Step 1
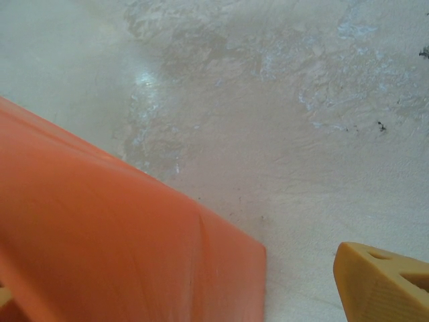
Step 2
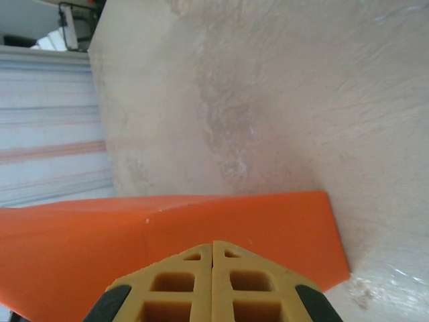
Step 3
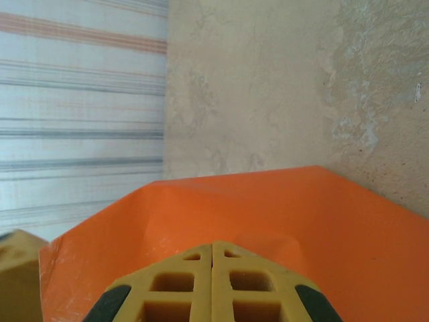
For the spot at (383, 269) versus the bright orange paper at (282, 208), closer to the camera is the spot at (383, 269).
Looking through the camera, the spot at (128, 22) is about 620 millimeters away.
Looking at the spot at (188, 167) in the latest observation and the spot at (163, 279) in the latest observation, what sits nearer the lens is the spot at (163, 279) in the latest observation.
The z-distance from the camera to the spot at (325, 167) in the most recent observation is 237 millimeters.
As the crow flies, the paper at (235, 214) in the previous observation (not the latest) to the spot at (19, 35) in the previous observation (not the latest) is 3782 millimeters.
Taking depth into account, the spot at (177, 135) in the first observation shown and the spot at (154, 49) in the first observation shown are 124 millimeters apart.
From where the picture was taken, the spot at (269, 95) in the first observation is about 251 millimeters away.
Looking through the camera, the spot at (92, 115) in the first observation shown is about 331 millimeters away.
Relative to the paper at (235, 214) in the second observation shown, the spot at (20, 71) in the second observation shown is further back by 505 millimeters.
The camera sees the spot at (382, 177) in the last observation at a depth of 195 millimeters.
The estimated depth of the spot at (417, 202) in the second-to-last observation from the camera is 163 millimeters.
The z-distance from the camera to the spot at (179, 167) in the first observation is 265 millimeters.
